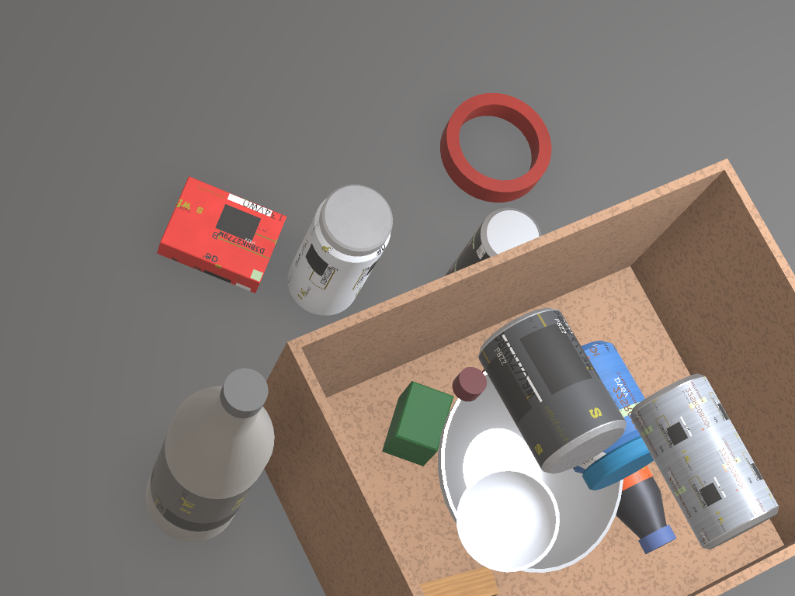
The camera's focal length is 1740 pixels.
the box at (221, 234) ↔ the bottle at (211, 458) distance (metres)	0.31
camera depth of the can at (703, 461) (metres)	1.31
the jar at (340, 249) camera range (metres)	1.38
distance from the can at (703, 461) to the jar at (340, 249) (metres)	0.33
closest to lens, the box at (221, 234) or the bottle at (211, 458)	bottle
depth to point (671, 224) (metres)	1.50
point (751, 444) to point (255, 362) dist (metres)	0.44
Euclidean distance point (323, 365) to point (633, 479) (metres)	0.30
